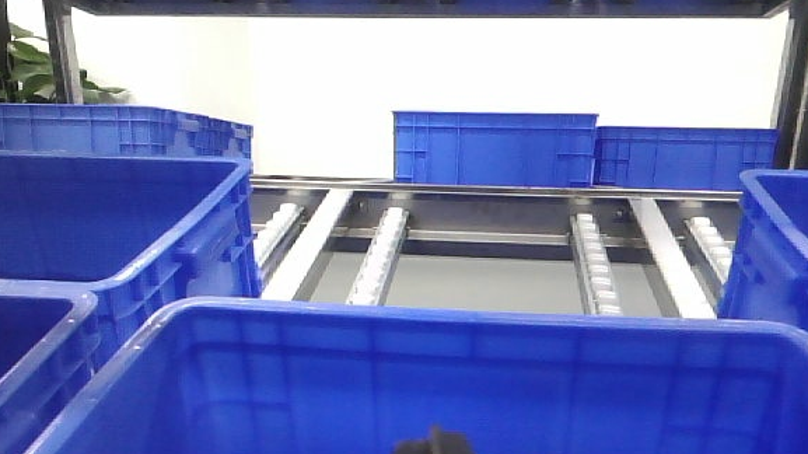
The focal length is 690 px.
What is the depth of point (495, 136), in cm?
145.3
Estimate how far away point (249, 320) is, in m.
0.476
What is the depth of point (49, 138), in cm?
153.9
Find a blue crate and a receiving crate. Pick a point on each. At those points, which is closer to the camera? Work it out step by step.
Blue crate: at (492, 149), depth ≈ 146.1 cm
Receiving crate: at (146, 257), depth ≈ 54.8 cm
Comparison: 54.8 < 146.1
Closer to the camera: receiving crate
